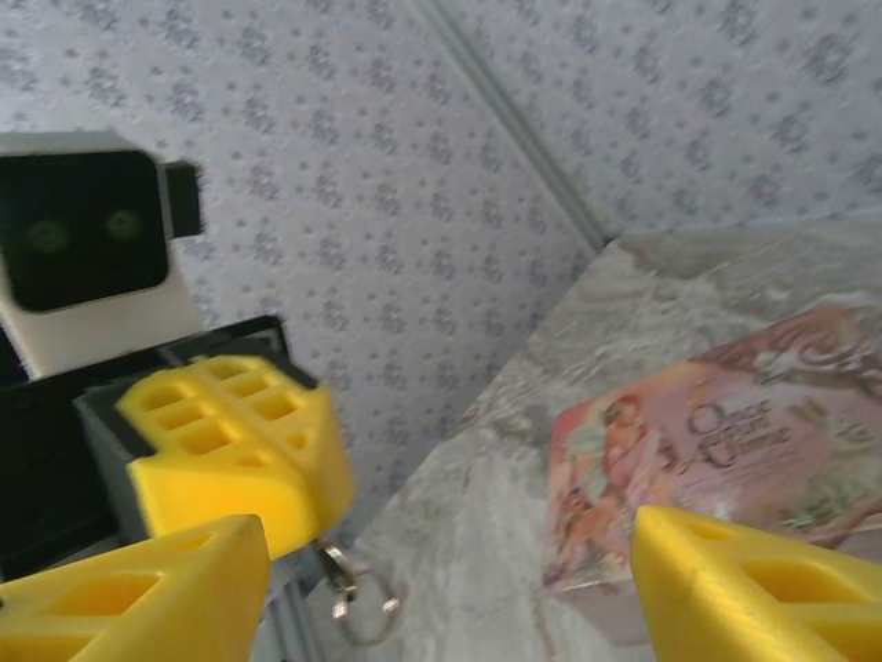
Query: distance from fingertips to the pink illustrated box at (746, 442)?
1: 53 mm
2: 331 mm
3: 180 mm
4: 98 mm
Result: 2: 331 mm
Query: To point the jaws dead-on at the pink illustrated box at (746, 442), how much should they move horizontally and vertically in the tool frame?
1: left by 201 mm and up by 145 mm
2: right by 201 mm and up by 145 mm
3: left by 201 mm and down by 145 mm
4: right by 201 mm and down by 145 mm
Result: 4: right by 201 mm and down by 145 mm
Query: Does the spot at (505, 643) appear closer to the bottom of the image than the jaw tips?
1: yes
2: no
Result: 1: yes
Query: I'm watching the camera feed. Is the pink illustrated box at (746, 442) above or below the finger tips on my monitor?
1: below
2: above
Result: 2: above
